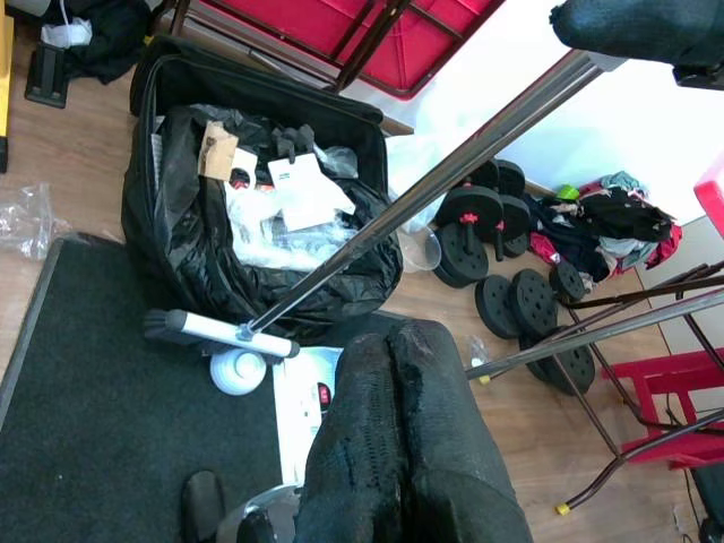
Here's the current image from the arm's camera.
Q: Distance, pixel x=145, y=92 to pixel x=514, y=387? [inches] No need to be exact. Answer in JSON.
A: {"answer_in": 46}
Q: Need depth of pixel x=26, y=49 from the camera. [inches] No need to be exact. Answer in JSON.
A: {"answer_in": 33}
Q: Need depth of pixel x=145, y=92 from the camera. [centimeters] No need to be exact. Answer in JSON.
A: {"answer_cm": 69}
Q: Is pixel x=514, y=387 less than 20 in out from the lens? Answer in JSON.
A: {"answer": false}
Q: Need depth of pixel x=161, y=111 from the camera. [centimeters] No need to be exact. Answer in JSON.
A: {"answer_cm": 75}
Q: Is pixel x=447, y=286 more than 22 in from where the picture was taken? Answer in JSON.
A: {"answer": true}
